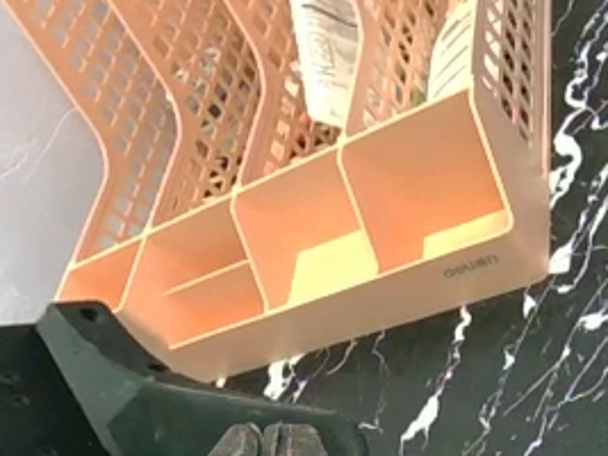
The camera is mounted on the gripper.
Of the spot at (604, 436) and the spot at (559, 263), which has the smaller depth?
the spot at (604, 436)
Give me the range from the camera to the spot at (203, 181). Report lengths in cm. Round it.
66cm
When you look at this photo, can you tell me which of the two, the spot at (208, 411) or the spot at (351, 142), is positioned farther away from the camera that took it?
the spot at (351, 142)
